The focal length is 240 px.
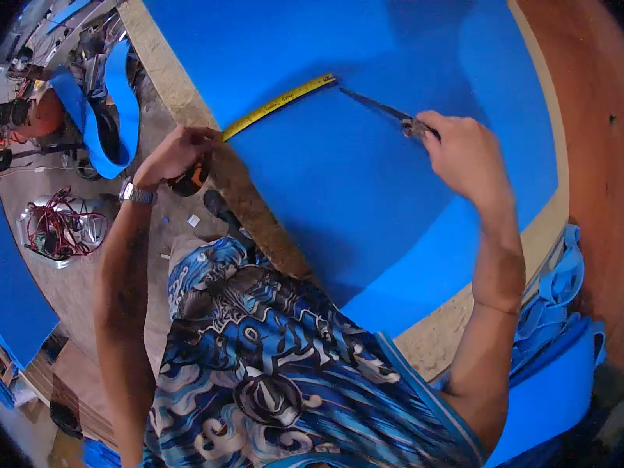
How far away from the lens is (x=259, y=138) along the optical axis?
13.73 inches

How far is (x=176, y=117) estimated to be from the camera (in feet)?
1.057

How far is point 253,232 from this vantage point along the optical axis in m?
0.422

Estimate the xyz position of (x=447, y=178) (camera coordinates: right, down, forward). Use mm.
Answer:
(139, -57, 215)

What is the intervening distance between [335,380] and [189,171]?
314mm

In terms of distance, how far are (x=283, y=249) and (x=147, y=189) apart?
254 mm

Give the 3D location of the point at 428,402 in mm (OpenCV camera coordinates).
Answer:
(111, 161, 166)

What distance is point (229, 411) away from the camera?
15.1 cm

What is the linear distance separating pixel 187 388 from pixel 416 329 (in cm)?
61.6

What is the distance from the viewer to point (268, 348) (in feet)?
0.772

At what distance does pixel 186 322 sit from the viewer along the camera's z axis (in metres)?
0.297

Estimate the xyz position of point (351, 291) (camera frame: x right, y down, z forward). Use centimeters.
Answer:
(7.9, 11.6, 46.8)

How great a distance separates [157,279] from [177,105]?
1.337m

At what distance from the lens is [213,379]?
0.186m

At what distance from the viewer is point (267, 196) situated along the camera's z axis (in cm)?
38.6

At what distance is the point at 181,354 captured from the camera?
0.216 m

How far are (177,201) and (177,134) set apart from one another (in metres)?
1.050
